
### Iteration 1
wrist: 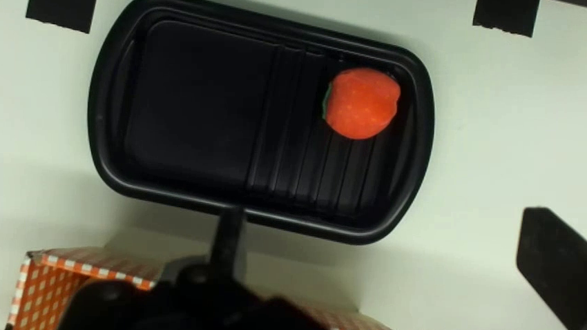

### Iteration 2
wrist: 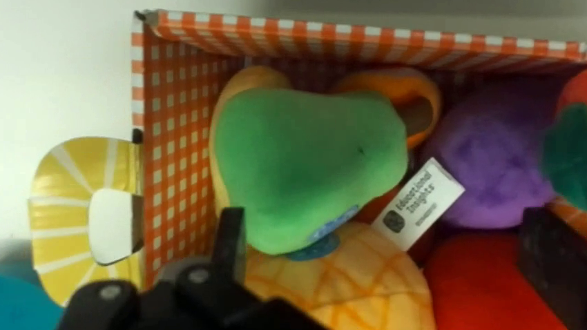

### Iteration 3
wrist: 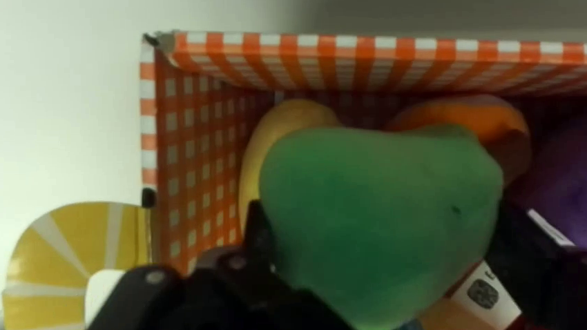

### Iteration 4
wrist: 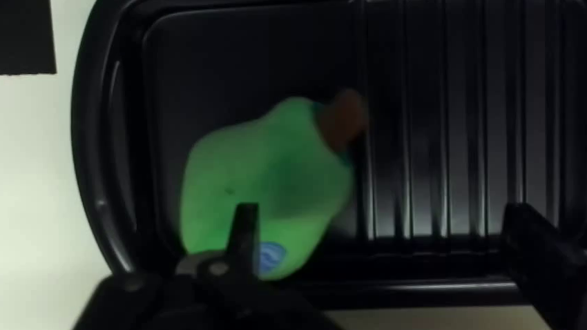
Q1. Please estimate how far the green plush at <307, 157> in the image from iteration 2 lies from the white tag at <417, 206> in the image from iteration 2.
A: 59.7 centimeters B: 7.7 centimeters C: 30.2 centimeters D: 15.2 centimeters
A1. B

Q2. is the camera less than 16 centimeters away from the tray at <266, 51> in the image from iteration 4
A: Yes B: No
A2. B

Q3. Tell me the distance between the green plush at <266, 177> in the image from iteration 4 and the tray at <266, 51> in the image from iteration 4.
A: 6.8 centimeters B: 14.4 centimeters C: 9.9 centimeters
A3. A

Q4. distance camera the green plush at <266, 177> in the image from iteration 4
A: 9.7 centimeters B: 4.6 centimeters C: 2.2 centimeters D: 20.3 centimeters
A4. D

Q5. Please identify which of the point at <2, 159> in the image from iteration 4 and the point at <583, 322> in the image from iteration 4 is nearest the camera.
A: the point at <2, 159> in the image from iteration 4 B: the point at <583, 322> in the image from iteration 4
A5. B

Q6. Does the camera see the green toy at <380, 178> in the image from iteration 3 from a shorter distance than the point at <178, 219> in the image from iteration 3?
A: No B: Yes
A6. B

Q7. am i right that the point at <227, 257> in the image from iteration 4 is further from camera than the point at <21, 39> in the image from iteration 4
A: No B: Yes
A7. A

